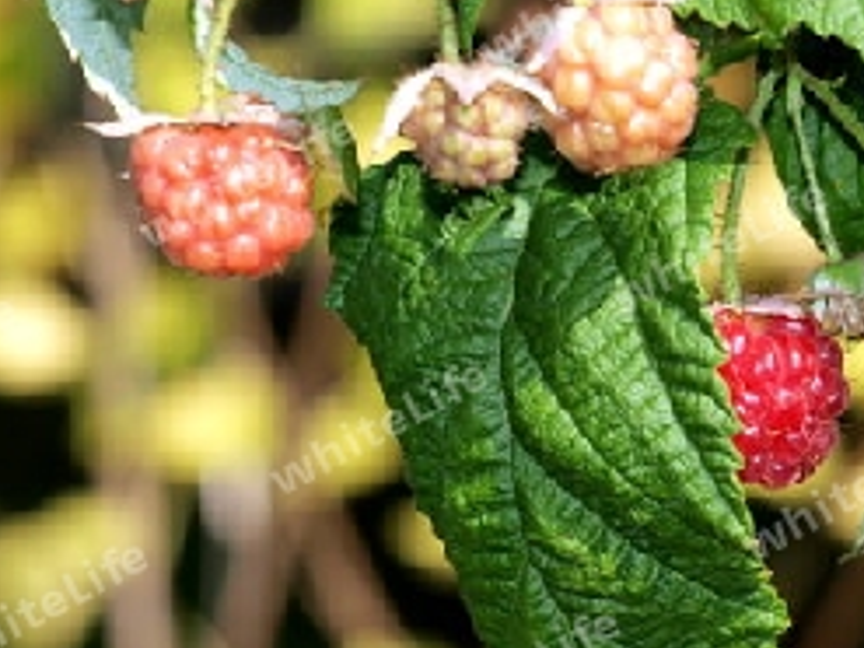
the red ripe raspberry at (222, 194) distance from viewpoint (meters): 0.334
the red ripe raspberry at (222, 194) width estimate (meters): 0.018
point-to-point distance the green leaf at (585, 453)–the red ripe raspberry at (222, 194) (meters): 0.041
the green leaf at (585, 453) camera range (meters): 0.335
